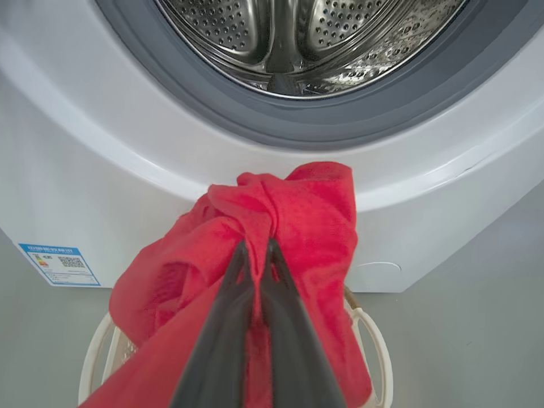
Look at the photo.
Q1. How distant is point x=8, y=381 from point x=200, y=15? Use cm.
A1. approx. 53.5 centimetres

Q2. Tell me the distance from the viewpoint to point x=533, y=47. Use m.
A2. approx. 0.184 metres

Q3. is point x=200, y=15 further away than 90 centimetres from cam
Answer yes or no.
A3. no

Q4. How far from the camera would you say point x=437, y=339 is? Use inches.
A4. approx. 17.3 inches

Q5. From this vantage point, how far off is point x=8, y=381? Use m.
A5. approx. 0.289 metres

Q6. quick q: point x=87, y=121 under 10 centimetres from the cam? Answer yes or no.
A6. no

